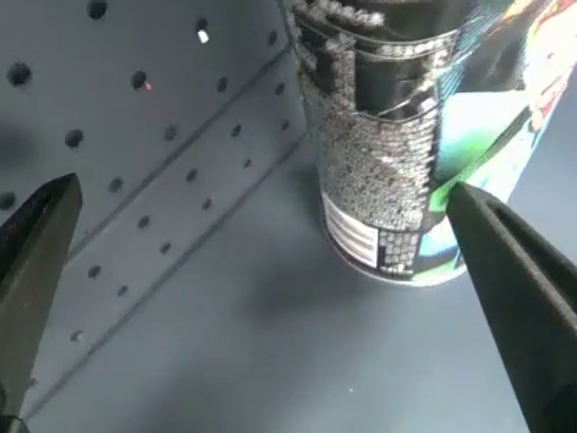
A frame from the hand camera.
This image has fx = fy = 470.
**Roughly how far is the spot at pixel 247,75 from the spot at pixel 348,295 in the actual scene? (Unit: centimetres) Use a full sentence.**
The spot at pixel 247,75 and the spot at pixel 348,295 sit about 9.3 centimeters from each other.

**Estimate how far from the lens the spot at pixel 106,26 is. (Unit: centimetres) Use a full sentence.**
Relative to the camera, the spot at pixel 106,26 sits at a depth of 11.7 centimeters.

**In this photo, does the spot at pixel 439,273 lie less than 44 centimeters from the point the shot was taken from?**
yes

